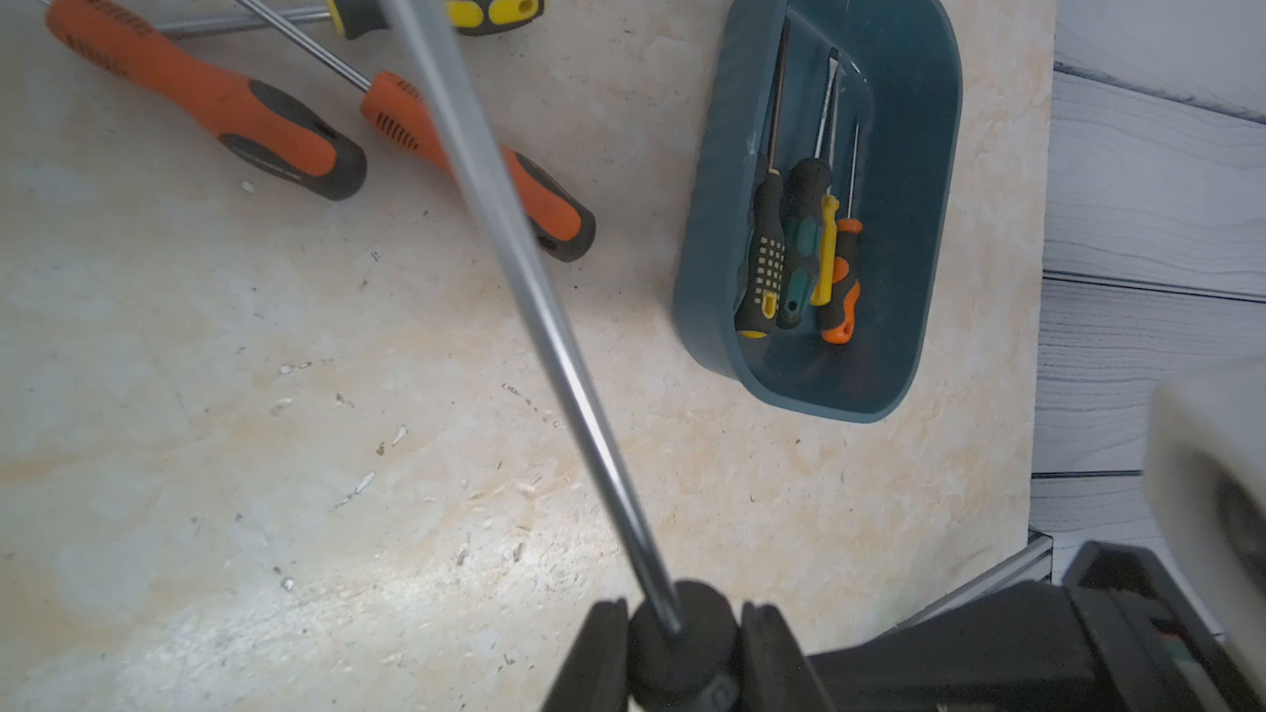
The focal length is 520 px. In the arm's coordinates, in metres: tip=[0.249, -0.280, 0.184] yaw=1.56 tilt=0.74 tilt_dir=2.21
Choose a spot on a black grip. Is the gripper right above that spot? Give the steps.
Black grip: at (687, 654)
Where the gripper would land: (445, 426)
Error right in the picture ~ -0.008 m (measured in the arm's xy plane; from this camera angle, the point appears right of the landing spot)
Error up in the picture ~ 0.004 m
Picture right, in the arm's axes = (cos(yaw), sin(yaw)) = (cos(1.56), sin(1.56)) = (0.011, 1.000)
Picture up, in the arm's axes = (-sin(yaw), cos(yaw)) = (-1.000, 0.011)
Move = error right * picture right + error up * picture up = -0.008 * (0.011, 1.000) + 0.004 * (-1.000, 0.011) = (-0.004, -0.008) m
New position = tip + move = (0.249, -0.280) + (-0.004, -0.008) = (0.245, -0.288) m
Length of the move = sqrt((-0.004)**2 + (-0.008)**2) = 0.009 m
Lined up (within 0.02 m)? 0.009 < 0.02, so yes
